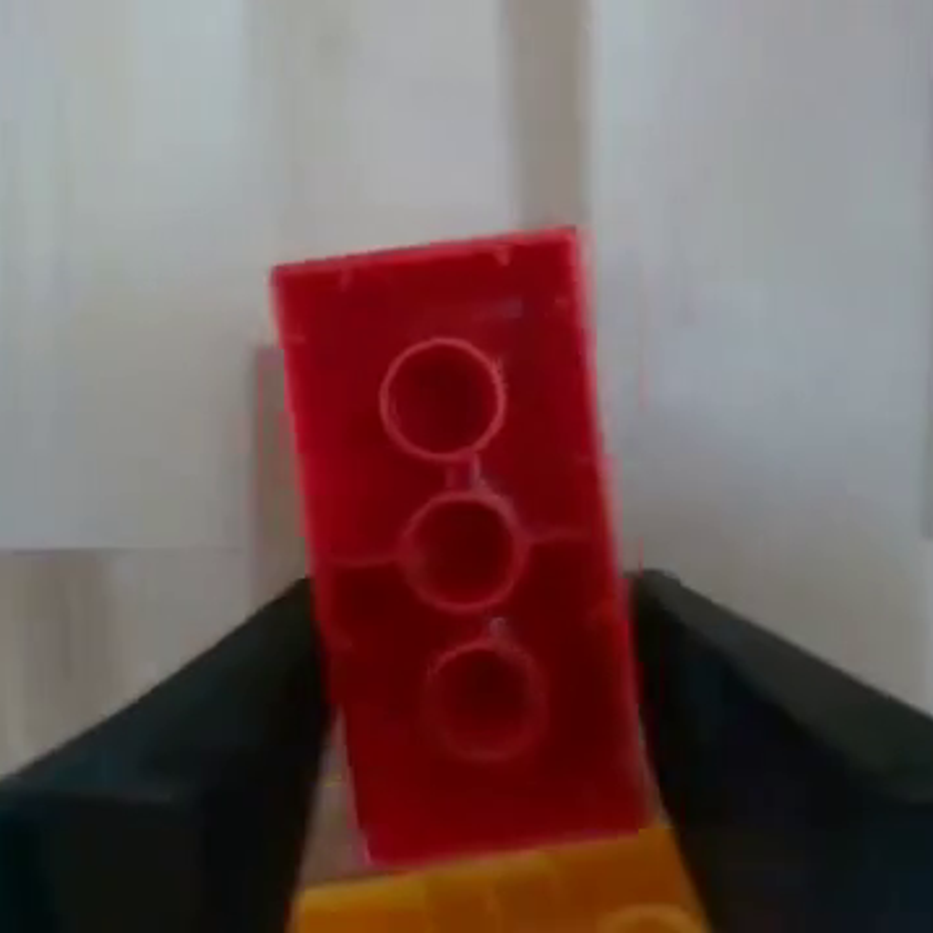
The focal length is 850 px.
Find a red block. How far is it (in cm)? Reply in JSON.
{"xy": [436, 363], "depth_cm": 8.4}
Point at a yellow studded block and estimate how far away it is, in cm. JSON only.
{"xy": [592, 884], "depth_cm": 9.6}
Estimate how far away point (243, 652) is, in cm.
8.0
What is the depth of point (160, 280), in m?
0.110
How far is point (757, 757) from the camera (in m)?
0.072
